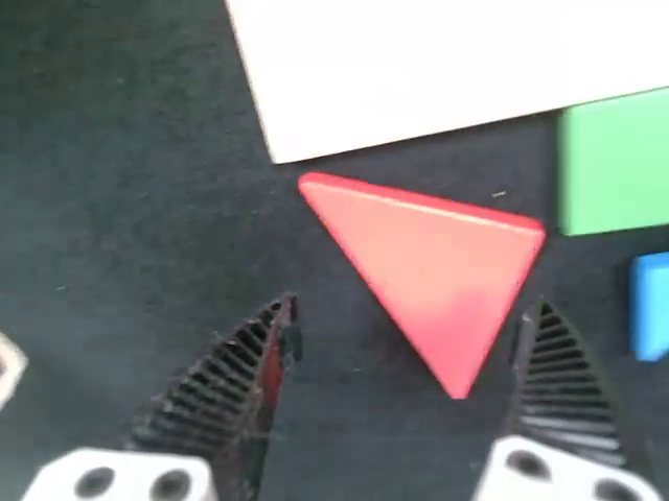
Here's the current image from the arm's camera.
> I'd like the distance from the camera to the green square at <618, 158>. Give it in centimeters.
12.4 cm.
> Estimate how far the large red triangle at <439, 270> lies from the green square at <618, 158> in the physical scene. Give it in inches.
2.2 in.
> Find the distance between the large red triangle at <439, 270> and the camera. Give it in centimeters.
14.8 cm.
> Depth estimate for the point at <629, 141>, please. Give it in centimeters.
12.2 cm.
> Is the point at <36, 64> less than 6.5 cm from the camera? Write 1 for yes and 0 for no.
0
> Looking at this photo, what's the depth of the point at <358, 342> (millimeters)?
175 mm.
